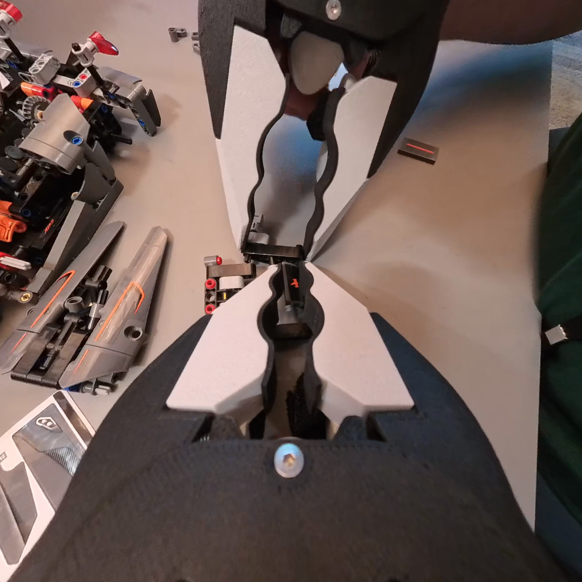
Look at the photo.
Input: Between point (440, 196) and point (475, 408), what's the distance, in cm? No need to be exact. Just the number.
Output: 16
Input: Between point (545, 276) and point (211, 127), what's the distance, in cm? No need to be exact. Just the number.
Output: 28
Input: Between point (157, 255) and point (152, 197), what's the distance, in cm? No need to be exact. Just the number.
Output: 6
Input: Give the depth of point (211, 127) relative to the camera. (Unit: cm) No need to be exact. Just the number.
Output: 21
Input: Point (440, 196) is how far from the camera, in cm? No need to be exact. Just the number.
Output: 20
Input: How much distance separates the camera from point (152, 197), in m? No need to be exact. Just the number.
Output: 0.19
